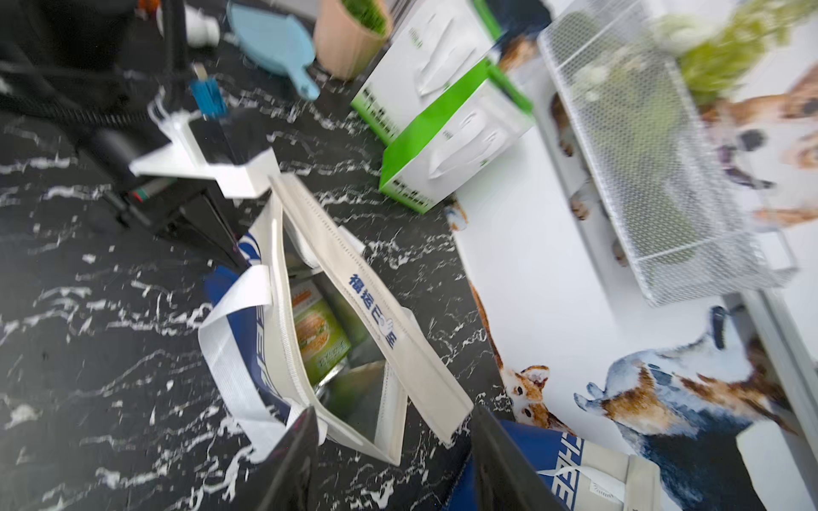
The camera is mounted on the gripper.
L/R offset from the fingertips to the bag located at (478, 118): 4.6 inches right
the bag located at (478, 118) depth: 16.7 inches
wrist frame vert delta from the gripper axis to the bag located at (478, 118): 2.9 inches up
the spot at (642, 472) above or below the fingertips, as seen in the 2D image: below
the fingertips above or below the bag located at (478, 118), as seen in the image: below
